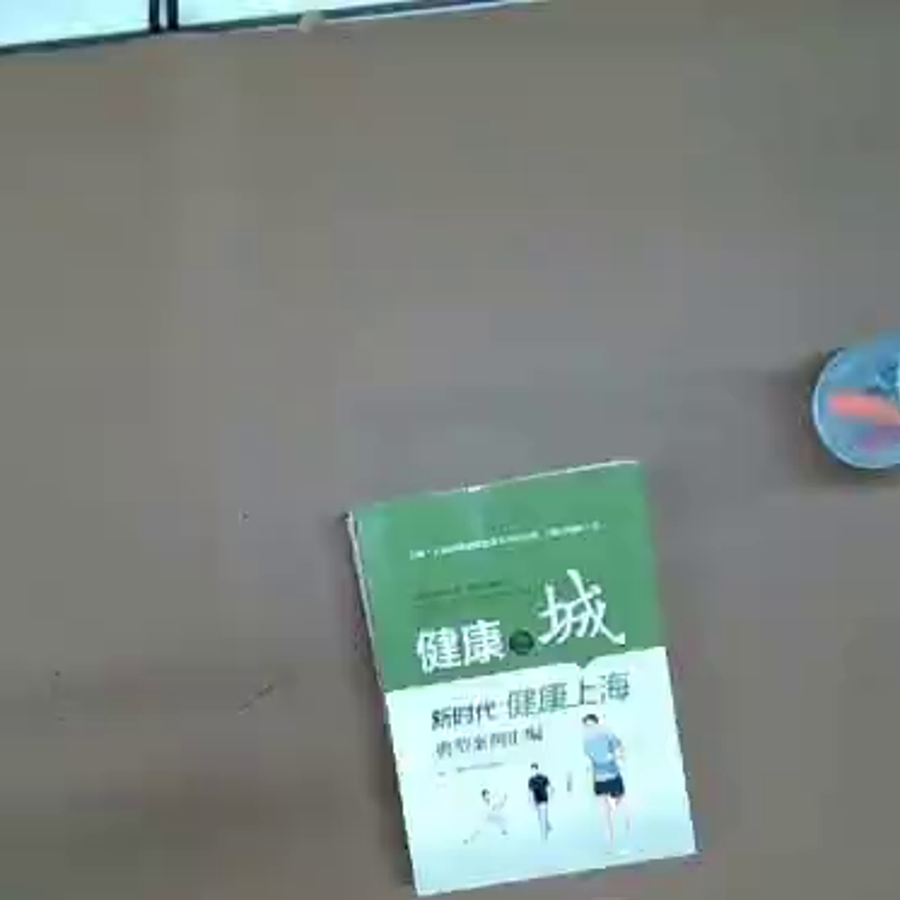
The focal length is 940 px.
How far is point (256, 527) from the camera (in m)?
0.59
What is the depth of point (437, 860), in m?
0.57
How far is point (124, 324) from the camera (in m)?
0.59
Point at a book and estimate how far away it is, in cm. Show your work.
Location: (510, 592)
Edge pixels: (492, 484), (557, 872)
Apparent size = √((557 − 492)² + (872 − 484)²) = 393 px
Physical size ≈ 23.9 cm
Depth = focal length × physical size / apparent size = 940 × 23.9 / 393 = 57.2 cm
